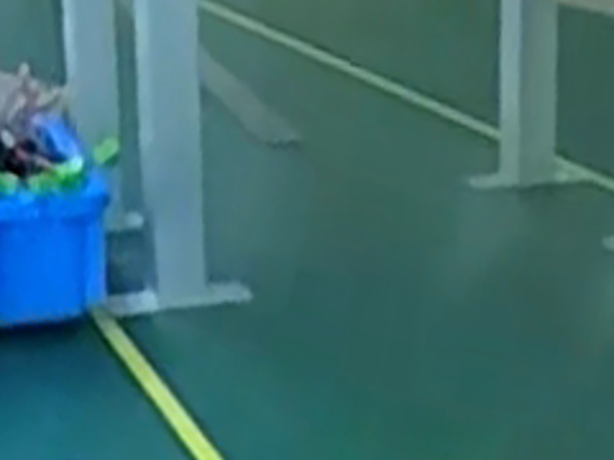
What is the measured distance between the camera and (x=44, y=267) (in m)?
0.99

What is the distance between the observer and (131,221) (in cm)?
128.5

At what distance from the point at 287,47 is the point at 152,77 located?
91.4cm

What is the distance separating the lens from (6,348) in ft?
3.25

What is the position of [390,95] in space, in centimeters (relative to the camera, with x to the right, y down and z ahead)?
(8.8, -14.4, 190.5)

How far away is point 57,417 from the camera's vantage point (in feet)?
2.95

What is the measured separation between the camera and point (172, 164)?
124.2 cm

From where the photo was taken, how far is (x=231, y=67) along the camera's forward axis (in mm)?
2294

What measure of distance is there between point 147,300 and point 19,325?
0.10 m

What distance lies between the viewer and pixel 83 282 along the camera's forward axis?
1007 millimetres

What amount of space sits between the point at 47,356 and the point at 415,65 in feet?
3.01

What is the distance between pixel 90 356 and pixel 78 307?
0.138 feet

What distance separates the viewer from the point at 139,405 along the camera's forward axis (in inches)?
36.48

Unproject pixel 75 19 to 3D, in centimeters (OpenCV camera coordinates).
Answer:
(-18.0, -16.5, 136.8)

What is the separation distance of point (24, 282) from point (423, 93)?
899 mm

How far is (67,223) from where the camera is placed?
98.8cm

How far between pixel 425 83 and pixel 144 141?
61.0cm

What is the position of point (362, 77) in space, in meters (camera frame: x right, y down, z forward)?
(0.061, -0.169, 1.975)
